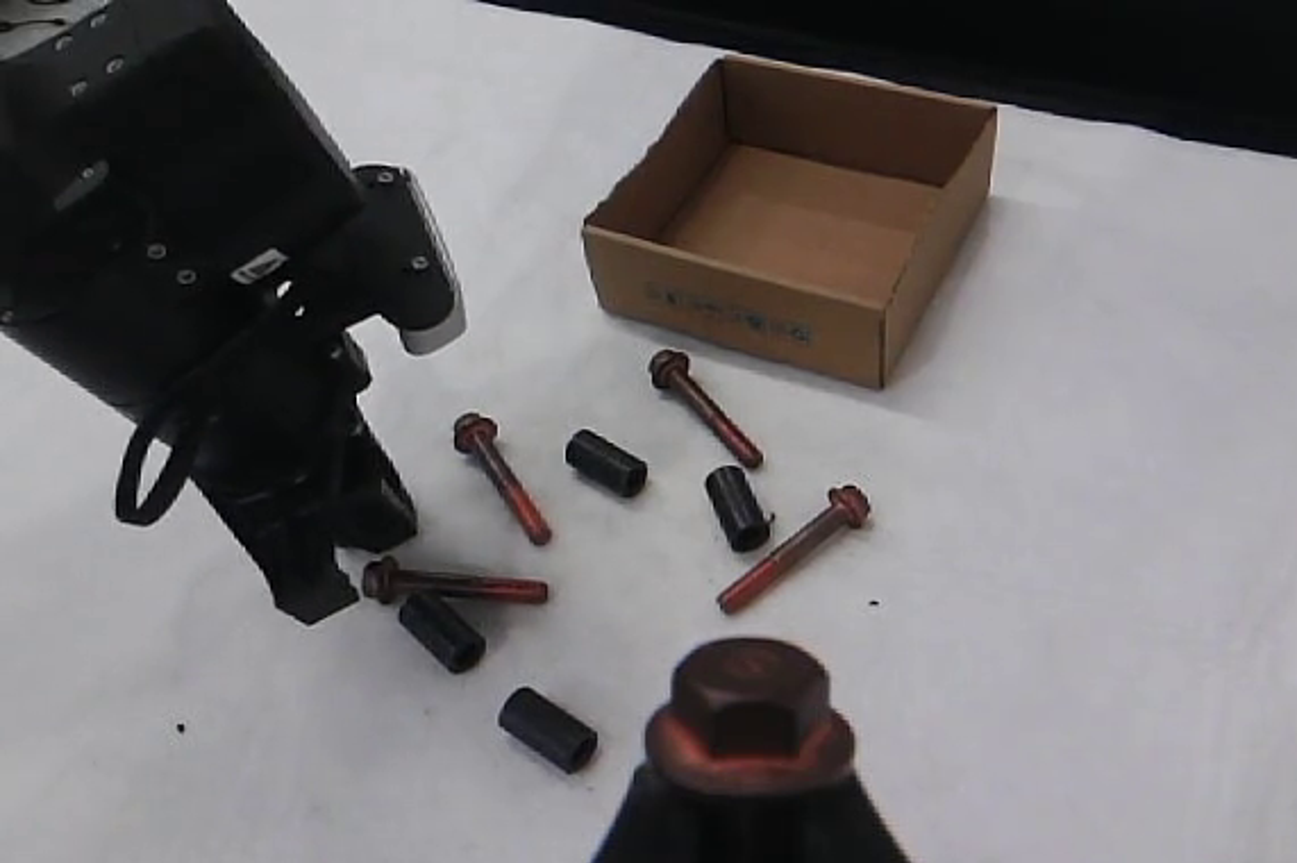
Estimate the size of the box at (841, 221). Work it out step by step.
Actual size ≈ 15.6 cm
Opposite edges: (637, 163), (954, 253)
Apparent size = √((954 - 637)² + (253 - 163)²) = 330 px
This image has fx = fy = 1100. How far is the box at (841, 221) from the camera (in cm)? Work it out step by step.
Depth = focal length × actual size / apparent size = 1100 × 15.6 / 330 = 52.0 cm
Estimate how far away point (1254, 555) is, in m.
0.426
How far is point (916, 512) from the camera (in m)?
0.453
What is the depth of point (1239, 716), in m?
0.390
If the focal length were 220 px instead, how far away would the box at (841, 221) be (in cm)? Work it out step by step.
Depth = focal length × actual size / apparent size = 220 × 15.6 / 330 = 10.4 cm
